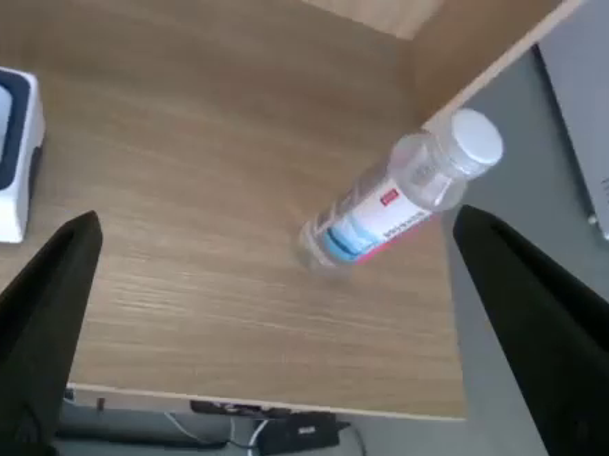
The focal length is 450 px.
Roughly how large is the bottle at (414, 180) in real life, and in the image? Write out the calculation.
Physical size ~ 19.2 cm
Endpoints: (298, 251), (497, 130)
Apparent size = sqrt((497 - 298)**2 + (251 - 130)**2) = 233 px
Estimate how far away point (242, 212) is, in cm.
45.2
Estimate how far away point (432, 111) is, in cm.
55.0
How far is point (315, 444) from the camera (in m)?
1.140
